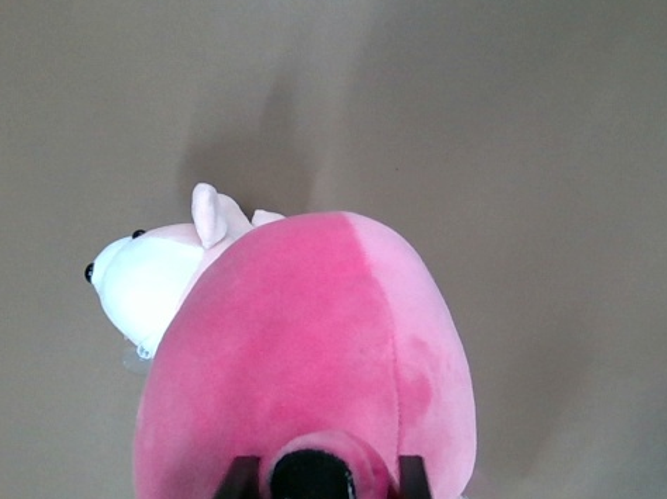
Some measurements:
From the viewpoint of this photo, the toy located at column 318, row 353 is 17 cm away.
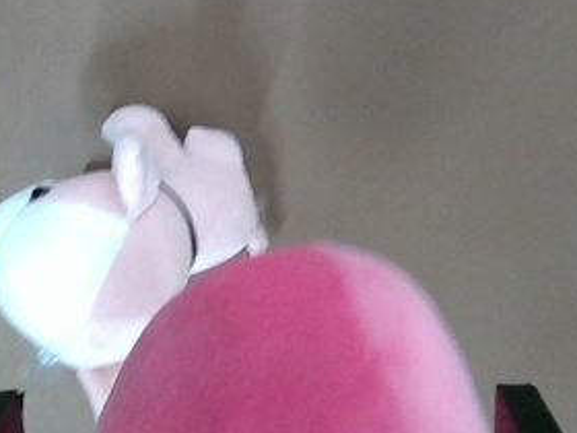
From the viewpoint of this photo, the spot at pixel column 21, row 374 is 65 cm away.
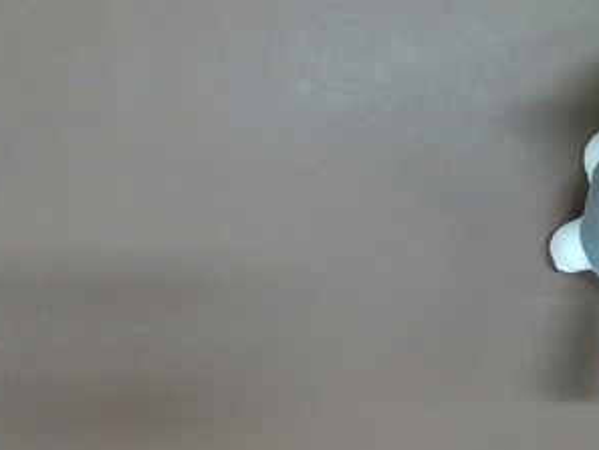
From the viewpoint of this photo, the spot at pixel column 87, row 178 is 61 cm away.
